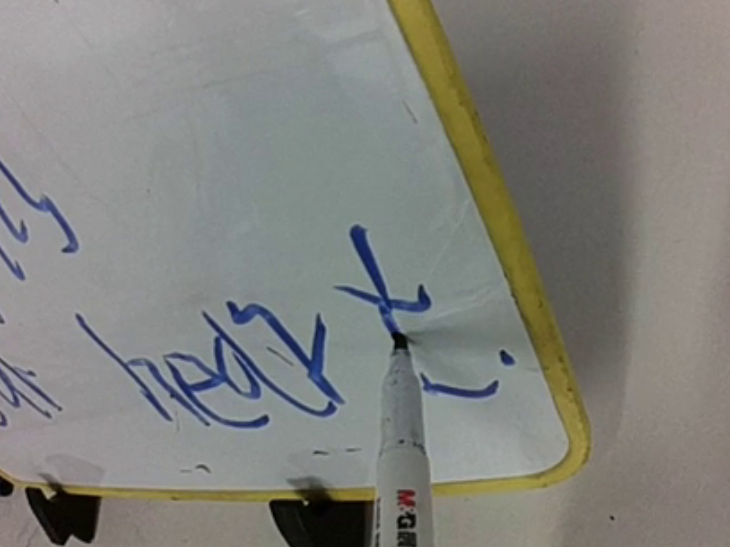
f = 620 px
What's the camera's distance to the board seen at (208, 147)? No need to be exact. around 12 cm
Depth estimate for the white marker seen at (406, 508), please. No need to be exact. around 10 cm
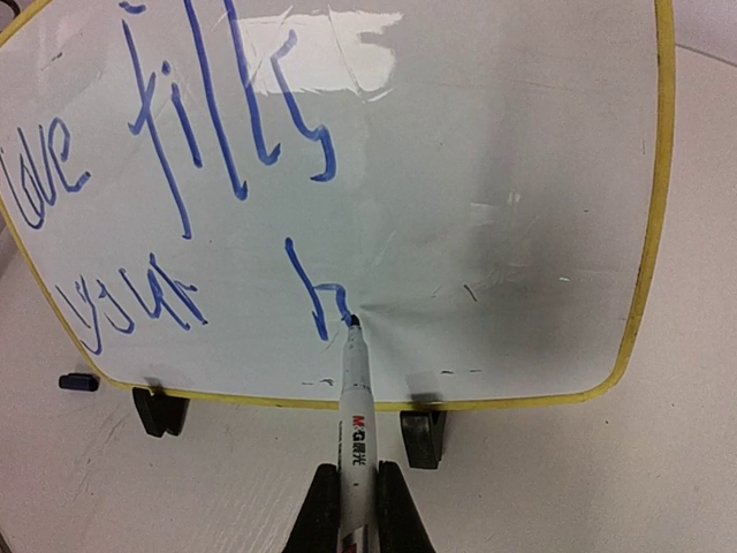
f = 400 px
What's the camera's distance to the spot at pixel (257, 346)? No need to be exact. around 17 cm
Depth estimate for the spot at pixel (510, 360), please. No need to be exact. around 15 cm
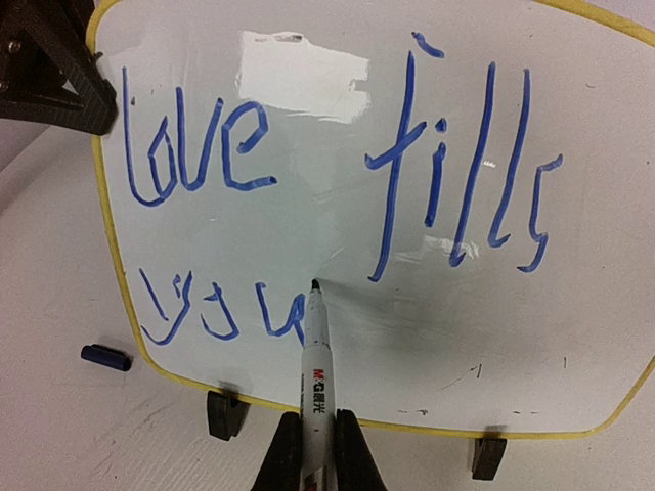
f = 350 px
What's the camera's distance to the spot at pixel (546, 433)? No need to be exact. around 16 cm
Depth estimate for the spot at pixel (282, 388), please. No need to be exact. around 18 cm
